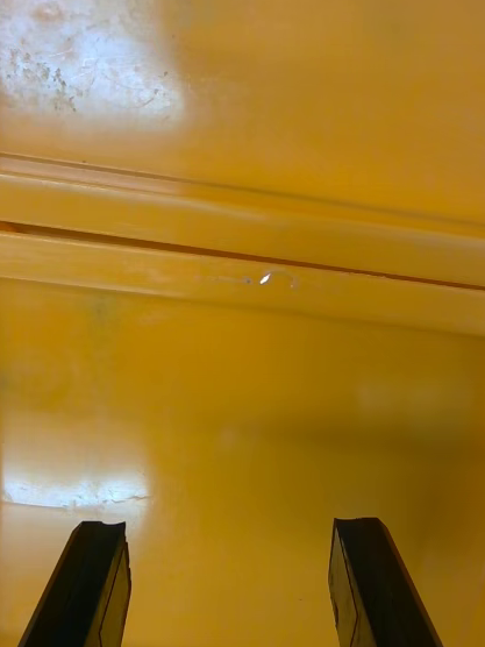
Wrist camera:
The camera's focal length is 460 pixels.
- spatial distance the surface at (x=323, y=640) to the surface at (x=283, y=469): 12 cm
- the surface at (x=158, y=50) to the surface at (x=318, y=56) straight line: 7 cm
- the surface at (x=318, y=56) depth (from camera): 19 cm
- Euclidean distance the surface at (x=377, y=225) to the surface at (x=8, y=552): 26 cm
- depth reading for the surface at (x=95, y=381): 22 cm
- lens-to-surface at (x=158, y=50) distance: 18 cm
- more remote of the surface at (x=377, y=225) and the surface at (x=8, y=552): the surface at (x=8, y=552)
